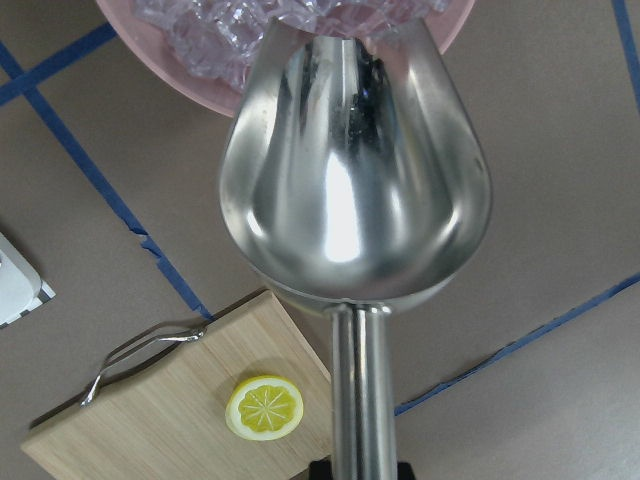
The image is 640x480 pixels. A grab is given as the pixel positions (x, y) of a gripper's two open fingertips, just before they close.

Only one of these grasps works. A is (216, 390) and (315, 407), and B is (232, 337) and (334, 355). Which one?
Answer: A

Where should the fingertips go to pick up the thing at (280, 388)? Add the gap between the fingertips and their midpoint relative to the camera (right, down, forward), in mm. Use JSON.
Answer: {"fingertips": [[213, 404], [312, 395]], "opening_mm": 84, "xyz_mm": [-49, 138, 395]}

